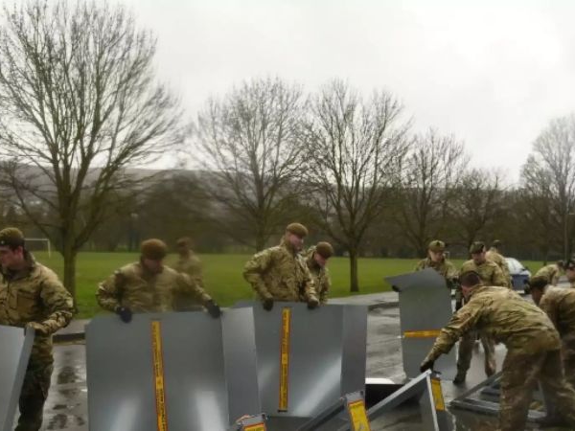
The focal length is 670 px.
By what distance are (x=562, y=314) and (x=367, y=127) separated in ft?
75.2

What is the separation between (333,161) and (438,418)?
24.2 metres

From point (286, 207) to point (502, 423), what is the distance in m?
14.4

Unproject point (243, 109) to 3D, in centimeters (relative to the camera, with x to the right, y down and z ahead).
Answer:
(-112, -273, 1716)

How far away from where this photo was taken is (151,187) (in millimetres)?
5848

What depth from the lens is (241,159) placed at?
12.5 meters

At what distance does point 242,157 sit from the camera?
1331 centimetres

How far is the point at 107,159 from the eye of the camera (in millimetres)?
14905

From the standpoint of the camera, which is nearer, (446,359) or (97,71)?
(446,359)

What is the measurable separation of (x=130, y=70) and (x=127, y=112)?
1012 mm

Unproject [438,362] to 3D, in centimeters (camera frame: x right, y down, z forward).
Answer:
(192, 187, 850)

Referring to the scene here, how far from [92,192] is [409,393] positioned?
879 centimetres

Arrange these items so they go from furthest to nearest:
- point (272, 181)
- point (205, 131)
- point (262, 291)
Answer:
1. point (272, 181)
2. point (205, 131)
3. point (262, 291)

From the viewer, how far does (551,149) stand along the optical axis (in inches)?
1958

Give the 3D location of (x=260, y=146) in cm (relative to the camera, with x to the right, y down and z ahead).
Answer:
(-75, -190, 1821)

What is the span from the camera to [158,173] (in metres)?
5.94

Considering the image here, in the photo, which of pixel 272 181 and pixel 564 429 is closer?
pixel 564 429

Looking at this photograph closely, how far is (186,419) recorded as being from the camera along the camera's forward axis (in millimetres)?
4513

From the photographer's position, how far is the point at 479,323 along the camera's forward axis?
17.1ft

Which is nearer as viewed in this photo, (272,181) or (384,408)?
(384,408)

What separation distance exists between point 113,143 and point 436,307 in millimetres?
9085

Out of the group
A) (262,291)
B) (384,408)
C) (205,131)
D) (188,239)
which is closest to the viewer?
(384,408)

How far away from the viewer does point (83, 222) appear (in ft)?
29.9
